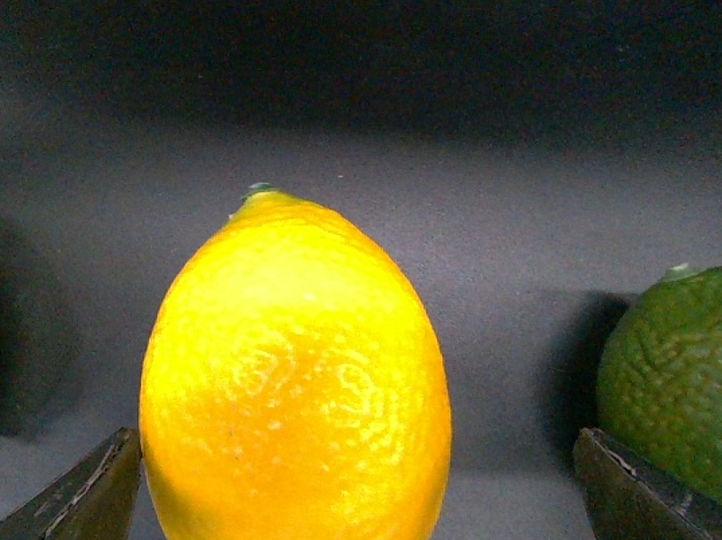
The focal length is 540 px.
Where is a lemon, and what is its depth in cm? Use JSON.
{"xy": [296, 415], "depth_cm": 8.5}
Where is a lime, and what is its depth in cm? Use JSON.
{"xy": [680, 376], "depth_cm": 10.9}
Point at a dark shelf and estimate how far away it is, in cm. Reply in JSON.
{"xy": [512, 188], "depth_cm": 14.7}
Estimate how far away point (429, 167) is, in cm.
14.7
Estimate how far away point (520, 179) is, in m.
0.15
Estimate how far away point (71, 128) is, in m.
0.15
